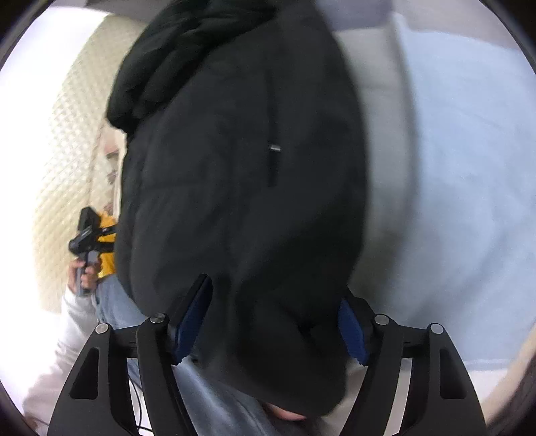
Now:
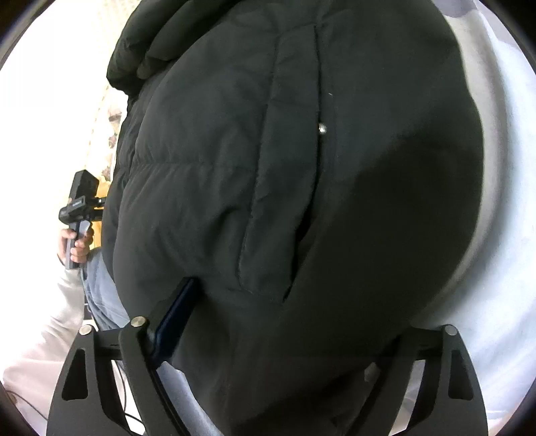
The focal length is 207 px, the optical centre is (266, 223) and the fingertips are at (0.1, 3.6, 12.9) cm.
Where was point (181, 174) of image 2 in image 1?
[184, 193]
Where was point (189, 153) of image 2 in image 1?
[187, 176]
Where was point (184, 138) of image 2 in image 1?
[181, 166]
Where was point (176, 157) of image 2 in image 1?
[178, 181]
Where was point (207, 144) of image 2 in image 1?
[199, 167]
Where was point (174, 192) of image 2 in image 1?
[180, 209]
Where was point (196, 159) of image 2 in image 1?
[192, 180]
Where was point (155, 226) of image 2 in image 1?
[167, 236]
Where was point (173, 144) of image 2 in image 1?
[174, 171]
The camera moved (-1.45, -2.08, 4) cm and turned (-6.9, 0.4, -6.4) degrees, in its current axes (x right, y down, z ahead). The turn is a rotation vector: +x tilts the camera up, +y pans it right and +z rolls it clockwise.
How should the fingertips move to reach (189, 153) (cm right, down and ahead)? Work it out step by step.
Same point in image 1: (187, 176)
Lens distortion: too large to triangulate
Depth by eye ~ 11.6 cm
Right of the camera ~ -4.7 cm
Down from the camera ~ -4.3 cm
From the fingertips = (right, down, depth) - fingertips = (-4.7, -4.3, 11.6) - (0.1, 3.6, 12.9) = (-4.8, -7.9, -1.3) cm
Would the fingertips close on that exact spot? no
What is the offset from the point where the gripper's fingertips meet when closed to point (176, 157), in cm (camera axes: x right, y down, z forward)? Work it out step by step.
Same point in image 1: (178, 181)
Lens distortion: too large to triangulate
Depth by eye ~ 12.4 cm
Right of the camera ~ -6.0 cm
Down from the camera ~ -4.4 cm
From the fingertips = (right, down, depth) - fingertips = (-6.0, -4.4, 12.4) - (0.1, 3.6, 12.9) = (-6.1, -8.0, -0.5) cm
Would the fingertips close on that exact spot? no
